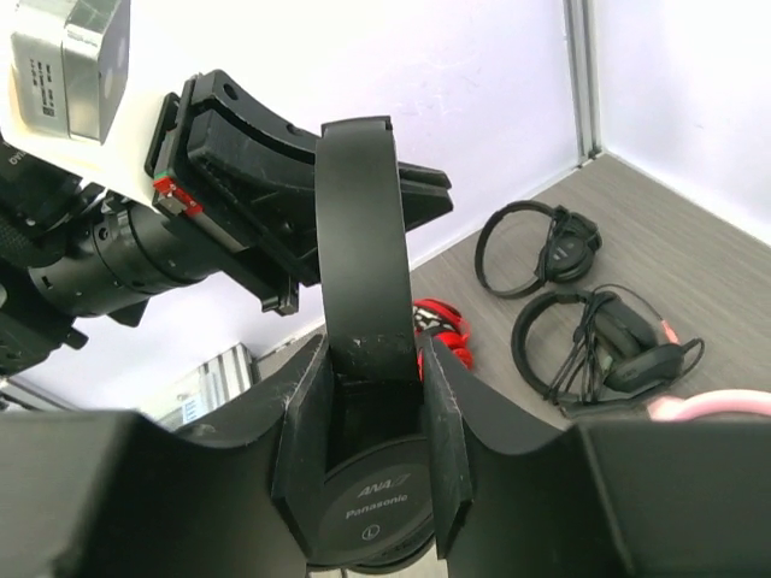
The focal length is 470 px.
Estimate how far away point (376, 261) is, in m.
0.128
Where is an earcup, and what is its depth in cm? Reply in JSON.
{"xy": [657, 366], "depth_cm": 49.3}
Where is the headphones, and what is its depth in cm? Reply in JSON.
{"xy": [574, 241], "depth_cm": 64.0}
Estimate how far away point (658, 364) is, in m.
0.492
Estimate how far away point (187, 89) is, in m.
0.200
